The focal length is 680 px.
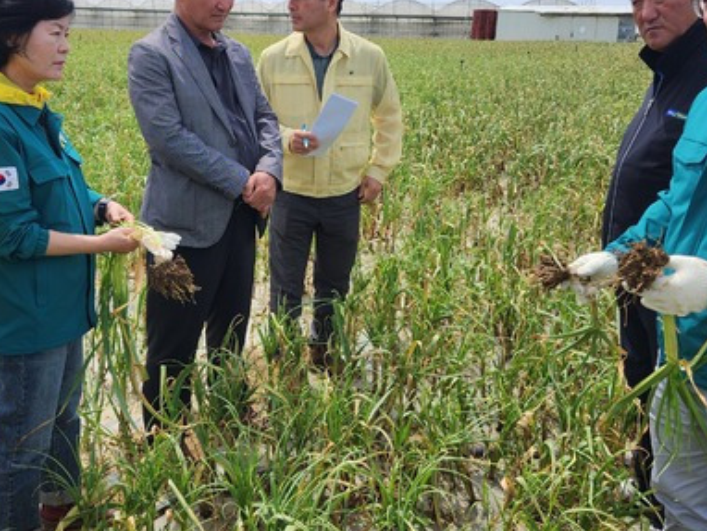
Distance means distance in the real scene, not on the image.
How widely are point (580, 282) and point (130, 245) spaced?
142 cm

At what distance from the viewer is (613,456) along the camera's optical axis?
231 cm

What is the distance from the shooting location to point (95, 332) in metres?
2.54

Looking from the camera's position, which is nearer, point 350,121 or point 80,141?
point 350,121

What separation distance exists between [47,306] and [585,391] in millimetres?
1984

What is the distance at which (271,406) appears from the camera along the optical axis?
115 inches

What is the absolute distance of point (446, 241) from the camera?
12.9ft

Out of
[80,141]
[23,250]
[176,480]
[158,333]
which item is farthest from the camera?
[80,141]

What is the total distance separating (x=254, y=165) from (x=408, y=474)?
4.67 ft

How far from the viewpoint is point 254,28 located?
55.5 m

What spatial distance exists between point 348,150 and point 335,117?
298 millimetres

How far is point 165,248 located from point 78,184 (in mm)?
373

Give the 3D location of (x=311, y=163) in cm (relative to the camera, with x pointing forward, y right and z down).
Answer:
(350, -22, -53)

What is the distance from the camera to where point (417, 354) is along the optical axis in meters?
3.17

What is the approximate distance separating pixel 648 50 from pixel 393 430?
1773 mm

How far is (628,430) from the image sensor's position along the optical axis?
9.03ft

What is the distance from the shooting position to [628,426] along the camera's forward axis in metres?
2.78

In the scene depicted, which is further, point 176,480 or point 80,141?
point 80,141

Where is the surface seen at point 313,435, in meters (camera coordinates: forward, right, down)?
(2.69, -0.16, 0.65)

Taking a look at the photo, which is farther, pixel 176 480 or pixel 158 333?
pixel 158 333

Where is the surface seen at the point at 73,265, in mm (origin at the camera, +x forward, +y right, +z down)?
(2161, -910, -1)

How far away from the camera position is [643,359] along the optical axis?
269 centimetres

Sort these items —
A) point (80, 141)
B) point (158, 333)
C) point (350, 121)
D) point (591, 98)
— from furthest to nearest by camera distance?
point (591, 98) > point (80, 141) > point (350, 121) > point (158, 333)
